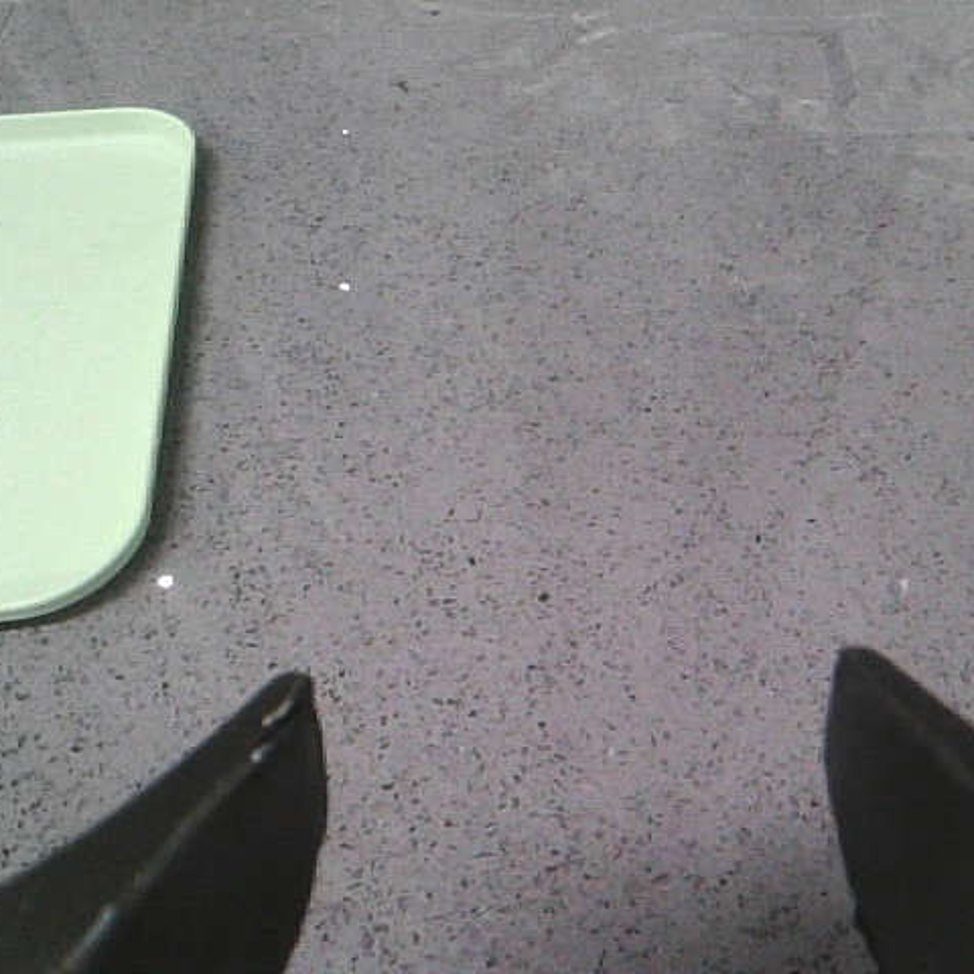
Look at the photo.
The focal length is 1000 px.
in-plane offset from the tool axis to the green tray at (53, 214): 0.222 m to the left, 0.020 m up.
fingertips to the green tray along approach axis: 0.338 m.
